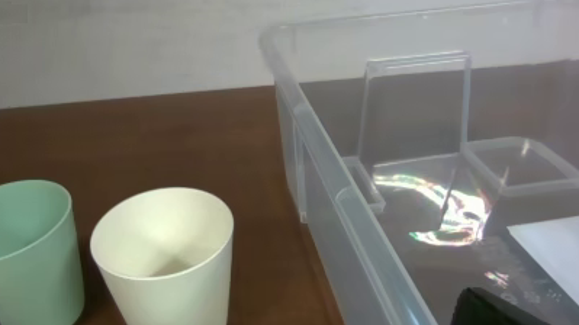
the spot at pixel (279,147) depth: 49.8 cm
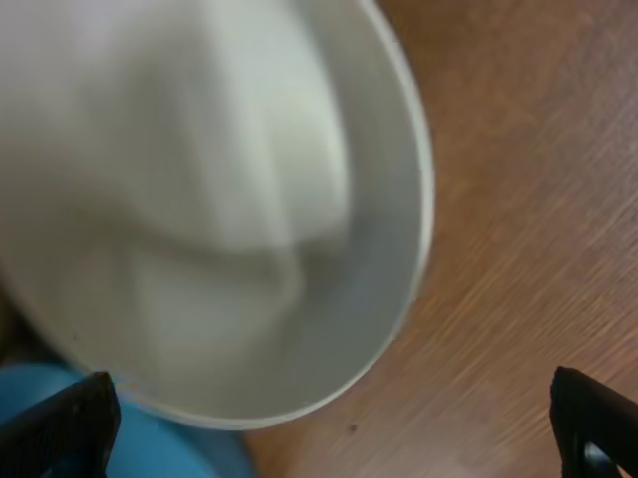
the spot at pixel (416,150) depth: 17.2 cm
